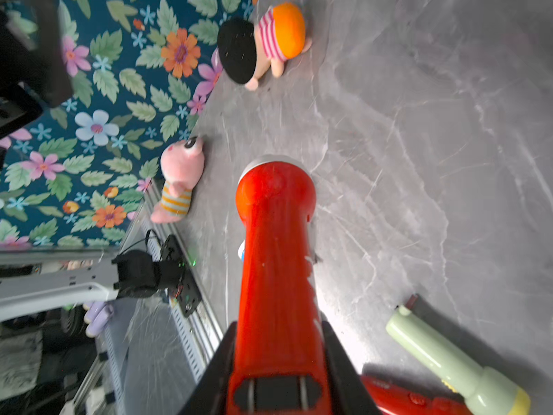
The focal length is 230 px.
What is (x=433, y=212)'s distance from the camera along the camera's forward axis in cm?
29.4

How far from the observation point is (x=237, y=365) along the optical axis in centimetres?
6.3

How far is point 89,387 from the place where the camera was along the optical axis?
2.641 feet

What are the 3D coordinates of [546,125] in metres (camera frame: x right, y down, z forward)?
(0.282, -0.080, 0.244)

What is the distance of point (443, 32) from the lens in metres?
0.31

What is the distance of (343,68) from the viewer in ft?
1.27

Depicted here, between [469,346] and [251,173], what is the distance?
1.033 ft

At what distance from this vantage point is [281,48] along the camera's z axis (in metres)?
0.41

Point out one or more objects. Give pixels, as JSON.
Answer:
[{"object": "flashlight", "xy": [275, 251]}]

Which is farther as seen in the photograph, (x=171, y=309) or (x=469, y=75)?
(x=171, y=309)

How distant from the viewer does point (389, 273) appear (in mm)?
315

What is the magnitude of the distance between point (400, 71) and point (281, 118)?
0.21m

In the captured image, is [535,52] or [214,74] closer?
[535,52]

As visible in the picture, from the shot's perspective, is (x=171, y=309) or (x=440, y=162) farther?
(x=171, y=309)

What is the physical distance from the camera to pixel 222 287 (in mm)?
491

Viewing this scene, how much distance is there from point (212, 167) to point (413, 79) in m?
0.42

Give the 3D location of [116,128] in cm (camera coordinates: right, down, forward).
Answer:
(-40.5, -18.9, 57.9)

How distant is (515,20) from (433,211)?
225mm
